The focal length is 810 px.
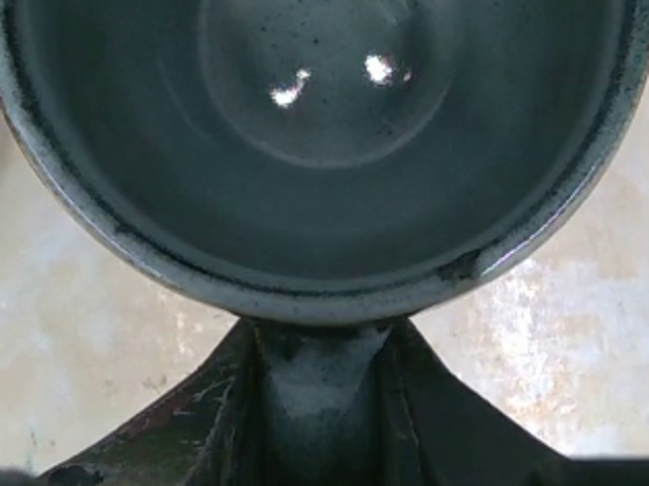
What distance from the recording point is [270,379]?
0.350 ft

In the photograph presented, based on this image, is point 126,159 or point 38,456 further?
point 38,456

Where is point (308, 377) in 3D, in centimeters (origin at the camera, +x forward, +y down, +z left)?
(10.7, 1.8, 0.2)

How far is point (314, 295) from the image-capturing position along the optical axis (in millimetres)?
98

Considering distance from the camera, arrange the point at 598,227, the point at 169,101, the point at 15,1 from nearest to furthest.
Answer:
the point at 15,1, the point at 169,101, the point at 598,227

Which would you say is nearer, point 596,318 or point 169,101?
point 169,101

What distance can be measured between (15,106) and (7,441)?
0.13m

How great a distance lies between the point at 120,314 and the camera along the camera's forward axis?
0.20 metres

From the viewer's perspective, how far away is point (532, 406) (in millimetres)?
200

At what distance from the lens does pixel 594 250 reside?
0.19m

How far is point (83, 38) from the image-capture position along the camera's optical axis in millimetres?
108

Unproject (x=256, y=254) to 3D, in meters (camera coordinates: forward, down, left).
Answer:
(0.110, 0.001, 0.009)

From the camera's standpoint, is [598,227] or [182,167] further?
[598,227]

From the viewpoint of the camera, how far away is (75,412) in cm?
20.0

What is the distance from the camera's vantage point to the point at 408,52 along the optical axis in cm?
12.4

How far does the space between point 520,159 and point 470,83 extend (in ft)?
0.06

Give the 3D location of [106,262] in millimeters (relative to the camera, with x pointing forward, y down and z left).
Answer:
(194, 5, 52)

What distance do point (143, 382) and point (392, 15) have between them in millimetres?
116

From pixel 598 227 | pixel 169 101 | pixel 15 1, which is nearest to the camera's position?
pixel 15 1

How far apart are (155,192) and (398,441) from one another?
4.7 centimetres

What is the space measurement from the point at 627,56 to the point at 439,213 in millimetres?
32

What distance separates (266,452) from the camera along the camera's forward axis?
0.266 feet
